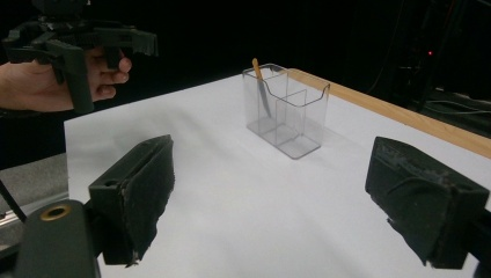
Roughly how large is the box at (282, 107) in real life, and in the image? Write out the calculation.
True size: about 12.5 cm
Opposite edges: (277, 147), (287, 69)
Size in pixels = sqrt((287 - 277)^2 + (147 - 69)^2) = 79 px
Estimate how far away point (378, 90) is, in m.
1.443
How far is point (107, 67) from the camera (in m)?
0.336
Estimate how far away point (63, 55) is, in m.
0.221
